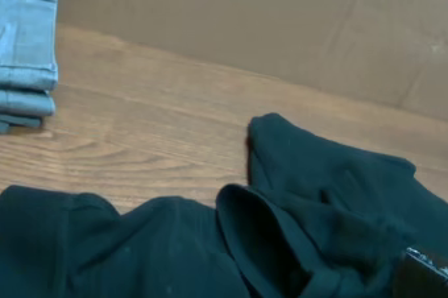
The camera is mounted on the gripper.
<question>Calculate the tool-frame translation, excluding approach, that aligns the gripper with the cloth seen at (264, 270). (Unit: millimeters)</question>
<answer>Right by 43 millimeters, down by 136 millimeters.</answer>
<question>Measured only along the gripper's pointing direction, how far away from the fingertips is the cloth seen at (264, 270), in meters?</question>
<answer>0.127 meters.</answer>
